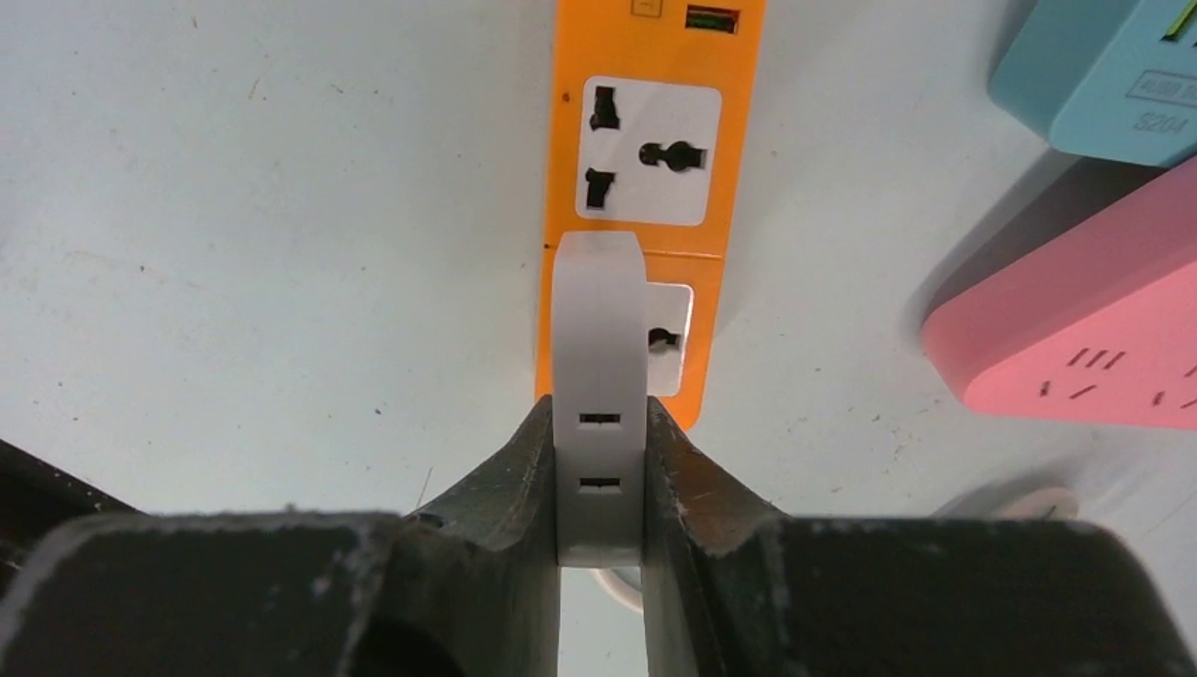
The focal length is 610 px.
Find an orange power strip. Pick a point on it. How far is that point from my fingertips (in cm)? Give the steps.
Where the fingertips would meet: pixel (601, 410), depth ≈ 14.9 cm
Orange power strip: pixel (654, 59), depth ≈ 14.3 cm
Ahead = object depth - fingertip depth = 14.3 - 14.9 = -0.6 cm
Right of the fingertips ≈ 1.3 cm
Down from the fingertips ≈ -8.4 cm
Straight-line distance = √(ahead² + right² + down²) = √((-0.6)² + 1.3² + (-8.4)²) = 8.5 cm
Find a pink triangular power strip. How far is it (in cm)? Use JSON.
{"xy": [1062, 342], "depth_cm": 17.4}
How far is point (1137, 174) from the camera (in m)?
0.201
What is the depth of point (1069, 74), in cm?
15.6
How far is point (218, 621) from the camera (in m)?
0.031
